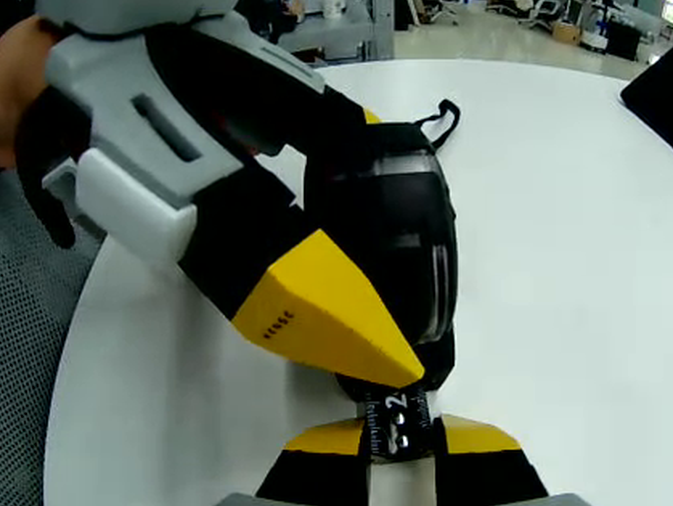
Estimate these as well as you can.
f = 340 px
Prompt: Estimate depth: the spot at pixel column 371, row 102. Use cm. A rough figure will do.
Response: Roughly 31 centimetres from the viewpoint.

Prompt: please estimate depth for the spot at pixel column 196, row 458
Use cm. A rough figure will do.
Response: I'd say 12 centimetres.

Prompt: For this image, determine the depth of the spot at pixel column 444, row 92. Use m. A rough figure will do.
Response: I'd say 0.31 metres.

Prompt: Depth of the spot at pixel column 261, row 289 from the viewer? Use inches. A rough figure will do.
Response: About 3 inches.

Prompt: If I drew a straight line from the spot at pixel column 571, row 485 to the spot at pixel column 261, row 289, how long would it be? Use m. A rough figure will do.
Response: They're about 0.14 metres apart.

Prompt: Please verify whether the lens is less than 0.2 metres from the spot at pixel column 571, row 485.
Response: yep

